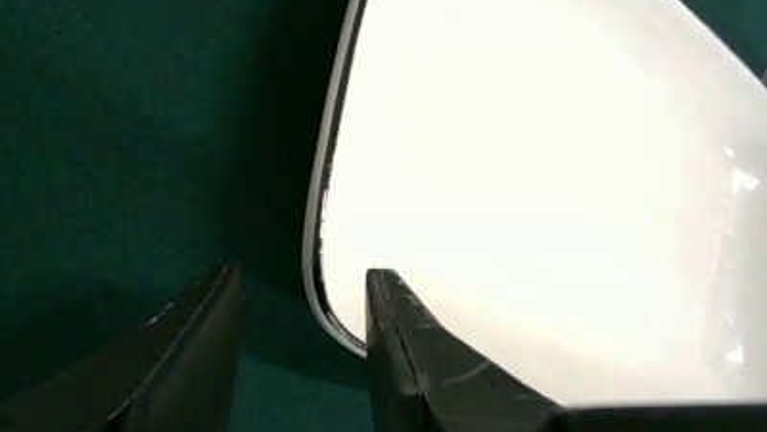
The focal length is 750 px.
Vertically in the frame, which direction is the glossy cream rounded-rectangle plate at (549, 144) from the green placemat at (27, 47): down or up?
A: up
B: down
B
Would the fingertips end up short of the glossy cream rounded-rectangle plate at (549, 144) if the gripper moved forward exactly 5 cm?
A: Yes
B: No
A
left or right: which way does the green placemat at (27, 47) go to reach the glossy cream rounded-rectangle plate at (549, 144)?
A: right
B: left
A
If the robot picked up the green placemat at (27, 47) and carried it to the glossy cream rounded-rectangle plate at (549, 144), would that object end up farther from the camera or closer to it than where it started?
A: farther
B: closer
A
